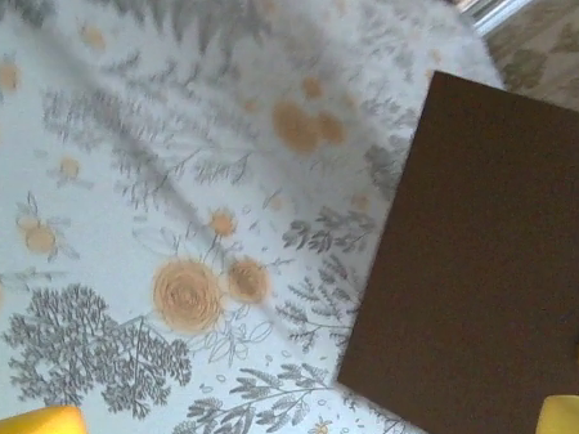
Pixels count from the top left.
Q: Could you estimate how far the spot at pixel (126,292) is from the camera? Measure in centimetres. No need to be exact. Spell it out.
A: twenty-five centimetres
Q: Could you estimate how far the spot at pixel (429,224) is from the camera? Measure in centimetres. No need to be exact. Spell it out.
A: twenty-four centimetres
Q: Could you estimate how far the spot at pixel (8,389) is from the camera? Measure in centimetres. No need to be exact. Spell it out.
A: twenty centimetres
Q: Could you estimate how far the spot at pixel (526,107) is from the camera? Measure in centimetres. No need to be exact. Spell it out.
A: twenty-two centimetres
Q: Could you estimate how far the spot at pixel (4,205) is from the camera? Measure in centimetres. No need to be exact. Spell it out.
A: twenty-three centimetres
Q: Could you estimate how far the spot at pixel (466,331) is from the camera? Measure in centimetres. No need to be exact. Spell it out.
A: twenty-four centimetres
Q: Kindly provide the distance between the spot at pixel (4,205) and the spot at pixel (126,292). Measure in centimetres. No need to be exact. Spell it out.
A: seven centimetres
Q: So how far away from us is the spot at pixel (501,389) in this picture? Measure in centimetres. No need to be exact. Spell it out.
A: twenty-four centimetres
